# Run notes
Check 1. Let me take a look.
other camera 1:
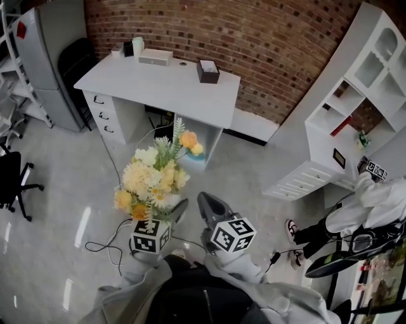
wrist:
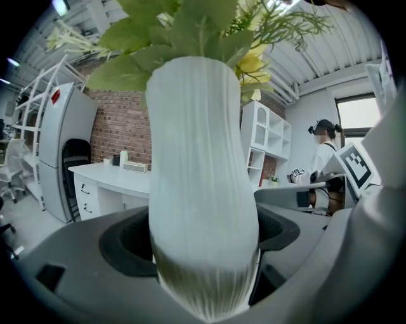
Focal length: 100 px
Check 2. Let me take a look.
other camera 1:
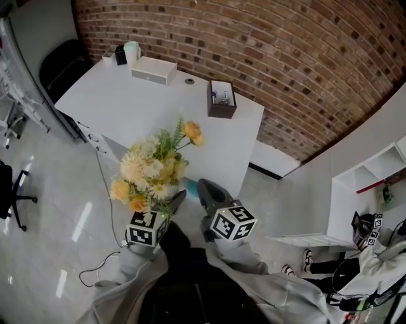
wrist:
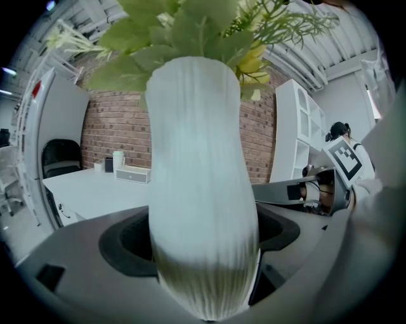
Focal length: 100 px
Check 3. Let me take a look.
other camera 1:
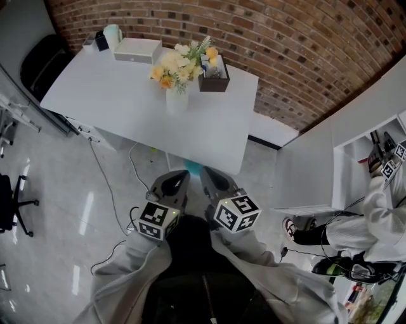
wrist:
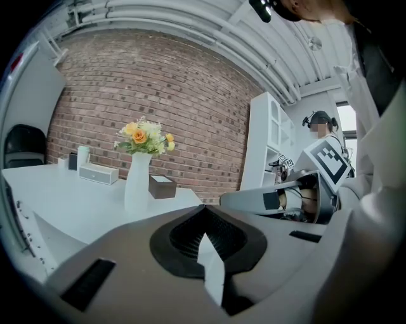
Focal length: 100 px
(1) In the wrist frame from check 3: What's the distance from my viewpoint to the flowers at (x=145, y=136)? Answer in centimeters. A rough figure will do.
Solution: 25
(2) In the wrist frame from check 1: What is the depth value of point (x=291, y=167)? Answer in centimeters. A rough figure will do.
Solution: 139
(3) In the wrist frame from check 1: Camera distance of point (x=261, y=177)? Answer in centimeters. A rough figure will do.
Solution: 129
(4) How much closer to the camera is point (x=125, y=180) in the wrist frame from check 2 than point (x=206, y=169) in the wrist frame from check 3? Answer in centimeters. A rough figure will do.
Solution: 37
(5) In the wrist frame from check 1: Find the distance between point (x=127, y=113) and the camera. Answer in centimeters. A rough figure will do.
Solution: 101
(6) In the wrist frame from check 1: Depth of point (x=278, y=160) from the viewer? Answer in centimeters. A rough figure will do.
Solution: 166
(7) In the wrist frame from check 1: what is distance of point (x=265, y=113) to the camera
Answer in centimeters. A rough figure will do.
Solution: 119
